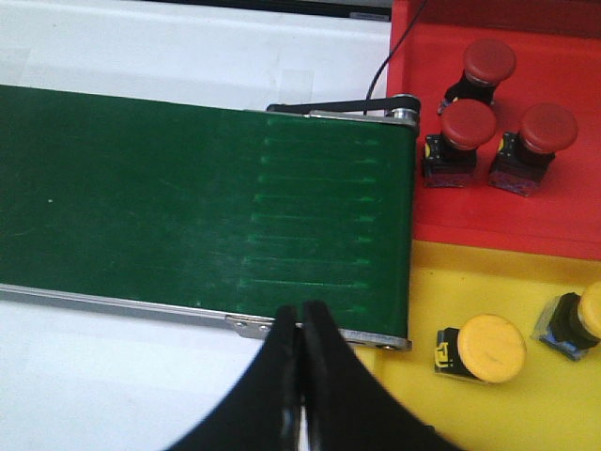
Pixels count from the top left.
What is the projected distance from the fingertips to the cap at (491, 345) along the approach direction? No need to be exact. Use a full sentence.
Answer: The forward distance from the fingertips along the tool axis to the cap at (491, 345) is 12 centimeters.
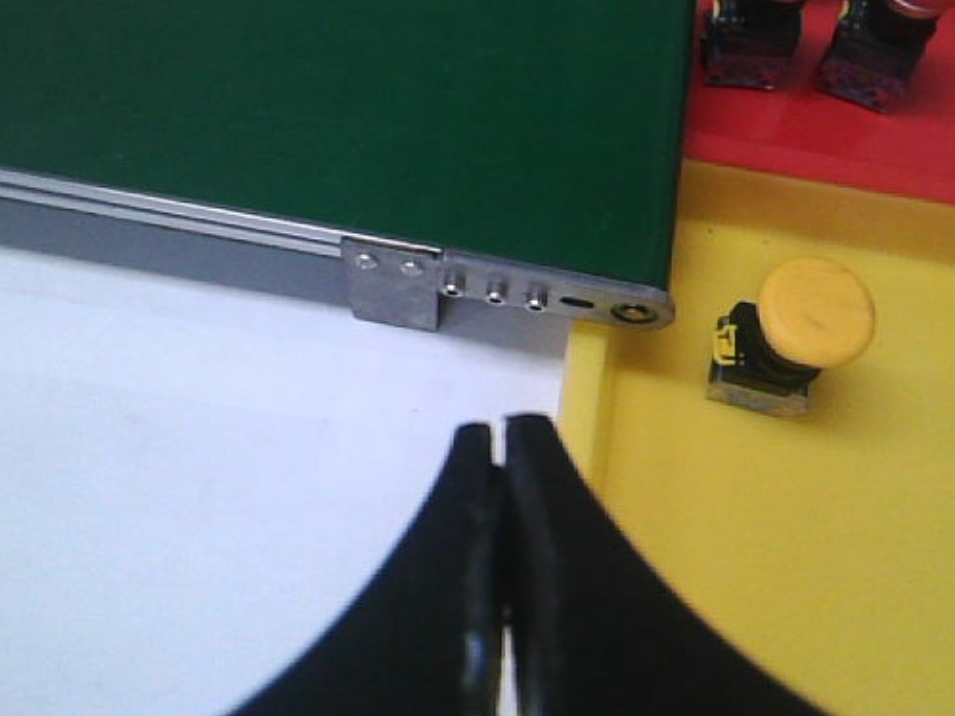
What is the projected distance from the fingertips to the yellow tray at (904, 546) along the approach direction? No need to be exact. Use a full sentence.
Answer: The forward distance from the fingertips along the tool axis to the yellow tray is 19 centimeters.
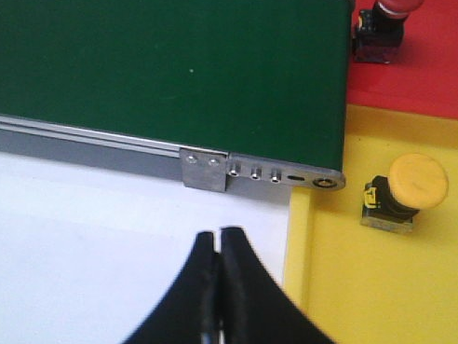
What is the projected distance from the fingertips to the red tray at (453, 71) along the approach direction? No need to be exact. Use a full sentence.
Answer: The forward distance from the fingertips along the tool axis to the red tray at (453, 71) is 32 centimeters.
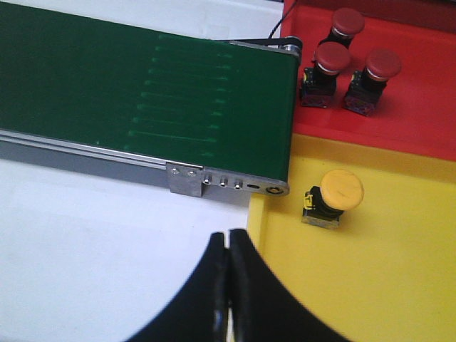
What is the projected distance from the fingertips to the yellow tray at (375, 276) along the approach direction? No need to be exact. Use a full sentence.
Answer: The forward distance from the fingertips along the tool axis to the yellow tray is 19 centimeters.
